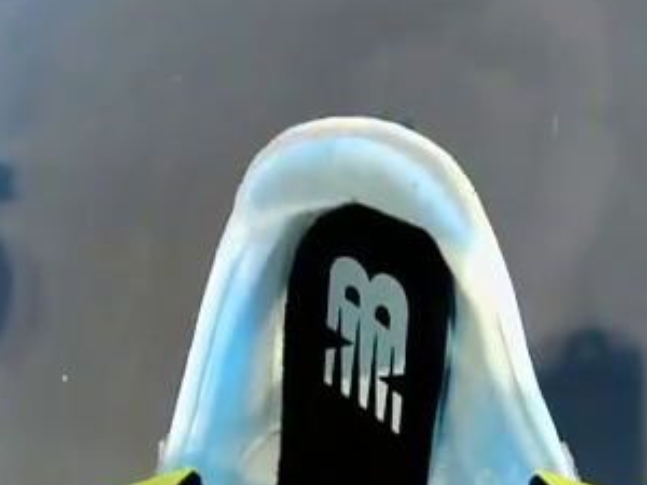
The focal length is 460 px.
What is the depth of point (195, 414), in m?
0.118
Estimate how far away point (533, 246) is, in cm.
19.8
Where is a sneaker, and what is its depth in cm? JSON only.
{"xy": [363, 425], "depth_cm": 15.7}
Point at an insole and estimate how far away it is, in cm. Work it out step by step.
Location: (367, 300)
Opposite edges: (282, 398), (438, 404)
Size in the image = sqrt((438 - 282)^2 + (404 - 398)^2) = 156 px
Physical size ≈ 5.4 cm
Distance = focal length * physical size / size in the image = 460 * 5.4 / 156 = 15.9 cm
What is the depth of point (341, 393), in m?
0.157
